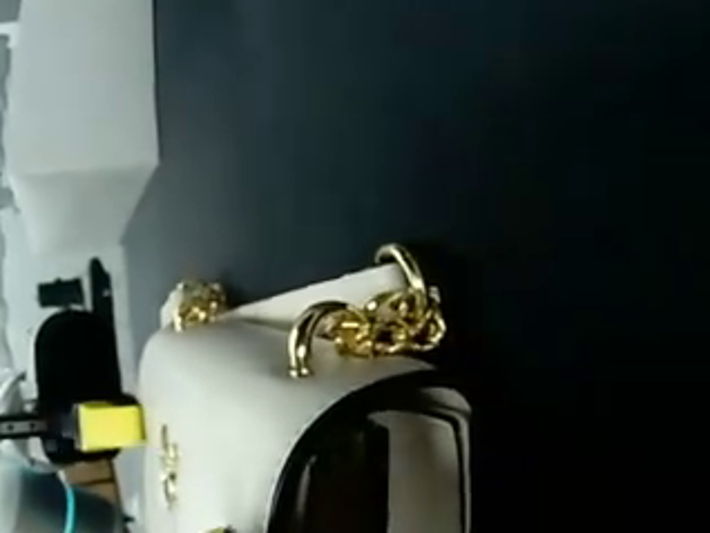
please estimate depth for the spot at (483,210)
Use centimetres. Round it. 11 centimetres
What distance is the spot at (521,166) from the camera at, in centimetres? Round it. 10 centimetres
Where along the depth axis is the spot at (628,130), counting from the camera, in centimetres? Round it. 8 centimetres
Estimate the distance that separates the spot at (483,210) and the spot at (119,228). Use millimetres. 602 millimetres
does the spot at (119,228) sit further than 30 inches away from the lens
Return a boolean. false
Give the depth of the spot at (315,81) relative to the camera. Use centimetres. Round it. 17 centimetres
